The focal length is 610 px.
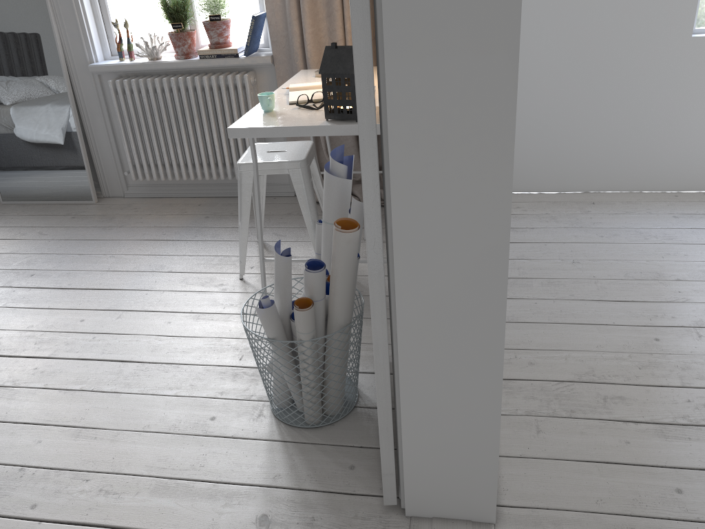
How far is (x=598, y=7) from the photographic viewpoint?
2.98 metres

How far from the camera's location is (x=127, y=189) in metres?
3.87

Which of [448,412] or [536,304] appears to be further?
[536,304]

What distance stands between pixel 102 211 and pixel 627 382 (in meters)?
3.02

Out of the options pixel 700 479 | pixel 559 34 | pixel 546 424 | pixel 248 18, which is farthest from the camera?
pixel 248 18

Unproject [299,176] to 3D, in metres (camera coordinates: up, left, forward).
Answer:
(0.36, 0.22, 2.58)

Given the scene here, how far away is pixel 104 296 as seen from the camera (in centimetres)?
273

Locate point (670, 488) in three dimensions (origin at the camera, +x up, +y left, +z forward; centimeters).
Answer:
(-58, -83, 158)

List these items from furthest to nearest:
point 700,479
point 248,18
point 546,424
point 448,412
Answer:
point 248,18, point 546,424, point 700,479, point 448,412

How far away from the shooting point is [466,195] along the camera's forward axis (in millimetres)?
1140

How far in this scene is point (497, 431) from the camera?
1.39m

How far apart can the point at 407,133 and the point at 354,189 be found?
230cm

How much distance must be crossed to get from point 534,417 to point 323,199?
91cm

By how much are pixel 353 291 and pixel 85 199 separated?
2754 millimetres

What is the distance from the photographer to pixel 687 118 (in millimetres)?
3148

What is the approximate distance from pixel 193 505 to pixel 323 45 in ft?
7.71

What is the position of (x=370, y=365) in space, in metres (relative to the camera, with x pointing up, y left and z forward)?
(-0.36, -0.06, 2.14)

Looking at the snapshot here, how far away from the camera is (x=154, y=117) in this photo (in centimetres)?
354

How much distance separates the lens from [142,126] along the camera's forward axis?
3527 millimetres

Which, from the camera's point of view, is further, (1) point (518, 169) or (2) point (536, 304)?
(1) point (518, 169)

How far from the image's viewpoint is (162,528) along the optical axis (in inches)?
62.4

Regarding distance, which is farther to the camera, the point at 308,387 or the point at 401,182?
the point at 308,387

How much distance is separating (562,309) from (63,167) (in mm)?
3042
